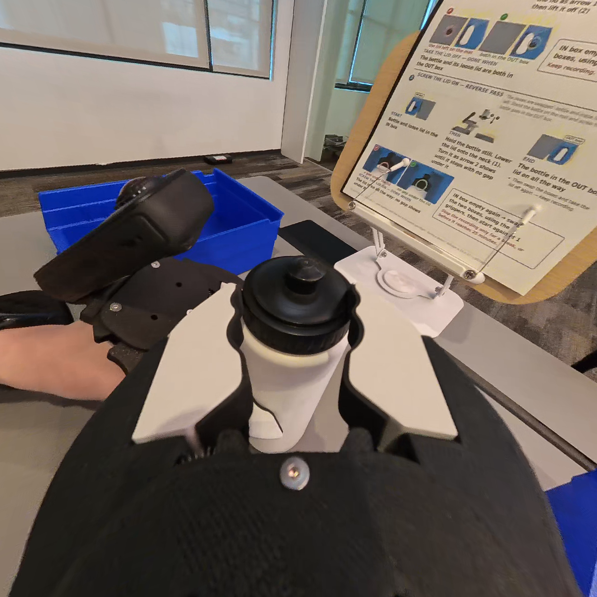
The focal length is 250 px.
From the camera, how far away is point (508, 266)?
11.44 inches

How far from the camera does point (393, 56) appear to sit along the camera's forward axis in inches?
13.54

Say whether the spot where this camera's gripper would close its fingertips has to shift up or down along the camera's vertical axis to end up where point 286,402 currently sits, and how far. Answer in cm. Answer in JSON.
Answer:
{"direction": "down", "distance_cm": 7.4}

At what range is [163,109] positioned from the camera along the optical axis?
2.298 meters

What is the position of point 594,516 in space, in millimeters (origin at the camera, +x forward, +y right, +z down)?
(189, 223, 165)

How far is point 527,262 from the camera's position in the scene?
0.919 feet

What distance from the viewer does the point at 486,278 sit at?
308mm

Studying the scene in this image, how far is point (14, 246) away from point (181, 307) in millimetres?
468

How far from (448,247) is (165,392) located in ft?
1.169

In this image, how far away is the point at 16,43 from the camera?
163.4 centimetres

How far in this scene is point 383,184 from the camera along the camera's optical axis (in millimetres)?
370

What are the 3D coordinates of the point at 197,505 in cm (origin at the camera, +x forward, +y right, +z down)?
(4.6, -1.8, 3.8)

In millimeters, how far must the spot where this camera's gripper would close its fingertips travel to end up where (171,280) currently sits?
93

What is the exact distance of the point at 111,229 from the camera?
0.337ft

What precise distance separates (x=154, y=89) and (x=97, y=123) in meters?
0.567

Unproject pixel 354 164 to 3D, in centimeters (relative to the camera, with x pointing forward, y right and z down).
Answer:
(39.5, 8.8, -21.2)

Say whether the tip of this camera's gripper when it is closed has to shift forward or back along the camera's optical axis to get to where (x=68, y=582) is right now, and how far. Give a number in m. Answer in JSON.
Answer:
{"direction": "back", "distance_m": 0.108}

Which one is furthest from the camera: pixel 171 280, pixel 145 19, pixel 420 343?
pixel 145 19

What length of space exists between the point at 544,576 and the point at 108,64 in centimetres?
302.1

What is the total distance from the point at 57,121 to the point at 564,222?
295.8 centimetres

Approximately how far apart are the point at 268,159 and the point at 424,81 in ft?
10.719

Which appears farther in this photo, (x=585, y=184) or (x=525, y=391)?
(x=525, y=391)

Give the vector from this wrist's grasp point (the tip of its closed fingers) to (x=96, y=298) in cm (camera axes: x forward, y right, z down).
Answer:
(0.1, -11.6, 0.6)

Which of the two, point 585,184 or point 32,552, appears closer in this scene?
point 32,552

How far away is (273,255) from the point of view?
50.4 cm

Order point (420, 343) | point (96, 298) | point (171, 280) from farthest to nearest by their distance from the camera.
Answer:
point (171, 280) > point (96, 298) > point (420, 343)

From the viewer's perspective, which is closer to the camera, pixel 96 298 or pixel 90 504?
pixel 90 504
